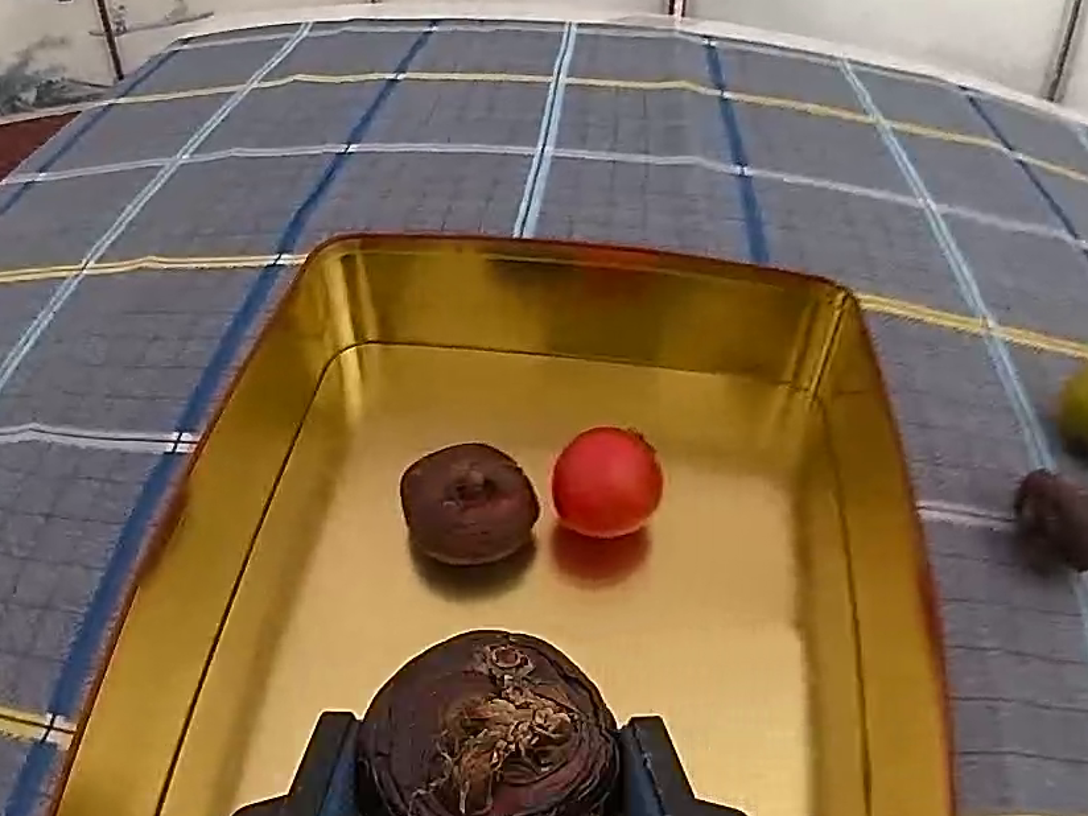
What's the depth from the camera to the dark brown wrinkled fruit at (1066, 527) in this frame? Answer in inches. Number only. 8.0
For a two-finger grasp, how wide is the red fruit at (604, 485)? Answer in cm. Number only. 3.1
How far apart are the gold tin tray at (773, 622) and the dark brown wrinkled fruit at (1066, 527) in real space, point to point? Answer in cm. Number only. 10.2
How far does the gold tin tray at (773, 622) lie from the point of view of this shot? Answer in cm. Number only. 21.7
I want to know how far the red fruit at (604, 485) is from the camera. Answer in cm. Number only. 21.5
